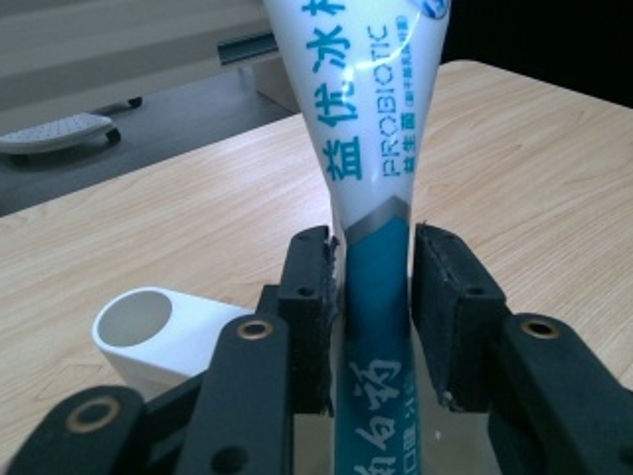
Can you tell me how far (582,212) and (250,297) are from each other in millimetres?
227

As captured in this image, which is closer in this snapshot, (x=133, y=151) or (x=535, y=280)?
(x=535, y=280)

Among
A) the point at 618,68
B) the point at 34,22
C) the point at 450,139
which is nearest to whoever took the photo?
the point at 450,139

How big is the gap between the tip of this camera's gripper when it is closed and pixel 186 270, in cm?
18.4

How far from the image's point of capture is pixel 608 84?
0.765 metres

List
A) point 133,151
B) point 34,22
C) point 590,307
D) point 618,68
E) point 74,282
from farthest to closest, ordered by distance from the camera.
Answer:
1. point 133,151
2. point 34,22
3. point 618,68
4. point 74,282
5. point 590,307

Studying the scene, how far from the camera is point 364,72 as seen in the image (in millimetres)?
85

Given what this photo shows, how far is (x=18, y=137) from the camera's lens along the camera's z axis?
5.252 ft

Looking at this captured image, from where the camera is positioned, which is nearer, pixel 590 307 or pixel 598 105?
pixel 590 307

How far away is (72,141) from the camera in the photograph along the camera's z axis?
163.1 cm

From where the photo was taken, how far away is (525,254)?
25.8cm

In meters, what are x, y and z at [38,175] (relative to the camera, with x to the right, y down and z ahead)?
(-1.013, -0.227, 1.584)

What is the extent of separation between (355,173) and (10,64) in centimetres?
129.3

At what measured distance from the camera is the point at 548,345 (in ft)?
0.199

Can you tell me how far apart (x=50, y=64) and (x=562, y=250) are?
1.263 meters

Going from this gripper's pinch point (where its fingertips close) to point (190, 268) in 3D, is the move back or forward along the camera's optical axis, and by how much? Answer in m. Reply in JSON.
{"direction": "forward", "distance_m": 0.159}

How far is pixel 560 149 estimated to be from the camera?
1.141 feet

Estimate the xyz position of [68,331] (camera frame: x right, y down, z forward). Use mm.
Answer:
(-138, 52, 241)

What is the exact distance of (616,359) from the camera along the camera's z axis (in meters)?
0.200

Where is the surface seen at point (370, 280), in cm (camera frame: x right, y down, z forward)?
(1.1, 0.9, 8.7)

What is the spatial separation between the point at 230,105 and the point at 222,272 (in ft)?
5.940

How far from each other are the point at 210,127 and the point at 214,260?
1626 millimetres

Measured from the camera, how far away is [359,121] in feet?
0.281

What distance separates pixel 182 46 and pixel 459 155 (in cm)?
114.1

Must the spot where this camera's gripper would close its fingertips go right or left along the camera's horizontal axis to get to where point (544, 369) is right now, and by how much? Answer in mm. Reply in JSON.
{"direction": "right", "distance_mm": 18}

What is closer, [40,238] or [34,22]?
[40,238]

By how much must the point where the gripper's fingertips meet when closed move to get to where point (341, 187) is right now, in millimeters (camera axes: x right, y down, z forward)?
(-8, -18, -25)
